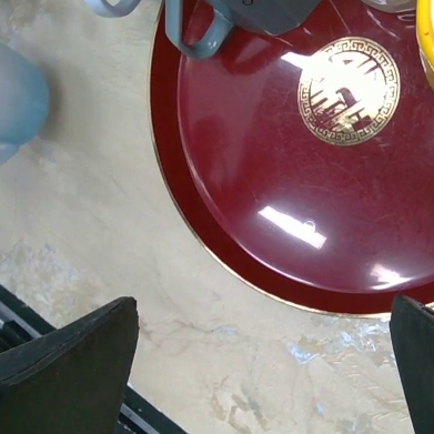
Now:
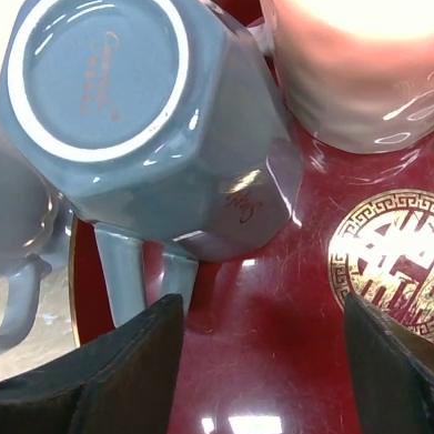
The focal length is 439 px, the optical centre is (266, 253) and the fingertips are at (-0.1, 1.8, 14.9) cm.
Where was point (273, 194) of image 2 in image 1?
out of view
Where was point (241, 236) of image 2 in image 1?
[248, 17]
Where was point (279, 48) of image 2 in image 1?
out of view
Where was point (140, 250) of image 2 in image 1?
out of view
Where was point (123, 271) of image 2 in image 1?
[173, 3]
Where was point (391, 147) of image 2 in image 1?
[377, 6]
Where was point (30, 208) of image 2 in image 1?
out of view
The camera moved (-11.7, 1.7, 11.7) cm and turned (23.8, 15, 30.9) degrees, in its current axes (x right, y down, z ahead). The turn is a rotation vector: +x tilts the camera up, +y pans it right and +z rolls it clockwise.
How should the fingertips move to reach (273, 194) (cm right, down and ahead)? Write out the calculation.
Same point in image 1: out of view, so can't triangulate
Depth by eye ≈ 15.8 cm
Right of the camera = (x - centre x) * depth / focal length = (273 - 266) * 15.8 / 439 = 0.3 cm
Down from the camera = (y - centre y) * depth / focal length = (194 - 253) * 15.8 / 439 = -2.1 cm
From the fingertips = (right, down, depth) - fingertips = (0.3, -2.1, 15.8) - (-0.1, 1.8, 14.9) = (0.4, -3.9, 0.9) cm
Between the fingers? no
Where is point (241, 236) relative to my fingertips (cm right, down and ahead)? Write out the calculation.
Same point in image 1: (248, 17)
Lens distortion: small
Without the rotation = (248, 17) rotated by (-23.8, -15, -30.9) degrees = (72, 273)
Parallax in x = 72 - 241 = -169 px
Pixels from centre = 72 - 266 = -194 px
Depth = (focal length * move right - pixels from centre * move ahead) / parallax = (439 * (-11.7) - (-194) * 11.7) / (-169) = (-5136.3 - (-2269.8)) / (-169) = -2866.5 / (-169) = 17.0 cm
Right of the camera = (x - centre x) * depth / focal length = (241 - 266) * 17.0 / 439 = -1.0 cm
Down from the camera = (y - centre y) * depth / focal length = (236 - 253) * 17.0 / 439 = -0.7 cm
From the fingertips = (right, down, depth) - fingertips = (-1.0, -0.7, 17.0) - (-0.1, 1.8, 14.9) = (-0.9, -2.5, 2.1) cm
Between the fingers? no
